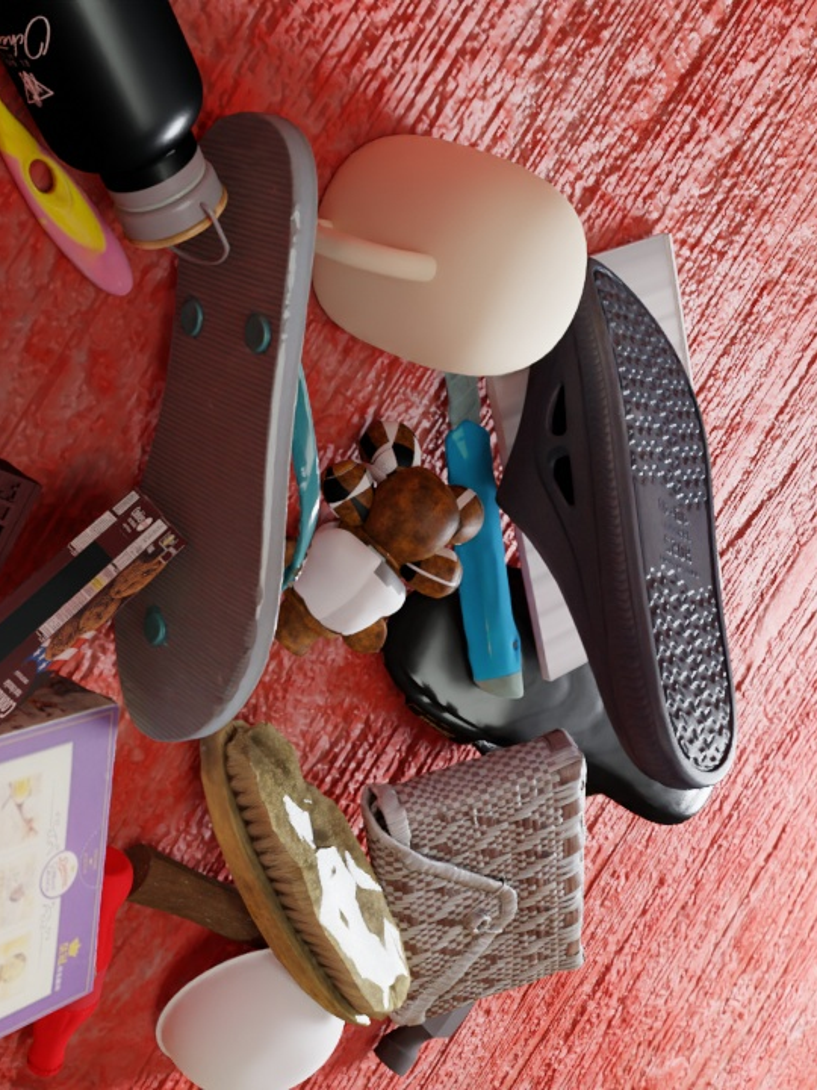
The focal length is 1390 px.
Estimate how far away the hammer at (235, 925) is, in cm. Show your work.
Edges: (124, 852), (463, 1022)
Physical size across the line of sight ≈ 21.7 cm
Size in the image = √((463 - 124)² + (1022 - 852)²) = 379 px
Depth = focal length · physical size / size in the image = 1390 · 21.7 / 379 = 79.6 cm
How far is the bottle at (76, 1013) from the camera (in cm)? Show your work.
Edges: (129, 860), (37, 1076)
Physical size across the line of sight ≈ 11.2 cm
Size in the image = √((129 - 37)² + (1076 - 860)²) = 235 px
Depth = focal length · physical size / size in the image = 1390 · 11.2 / 235 = 66.2 cm
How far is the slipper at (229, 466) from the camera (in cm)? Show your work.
Edges: (280, 117), (173, 741)
Physical size across the line of sight ≈ 26.2 cm
Size in the image = √((280 - 173)² + (741 - 117)²) = 633 px
Depth = focal length · physical size / size in the image = 1390 · 26.2 / 633 = 57.5 cm
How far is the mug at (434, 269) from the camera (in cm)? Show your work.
Edges: (314, 257), (588, 257)
Physical size across the line of sight ≈ 11.8 cm
Size in the image = 588 - 314 = 274 px
Depth = focal length · physical size / size in the image = 1390 · 11.8 / 274 = 59.9 cm
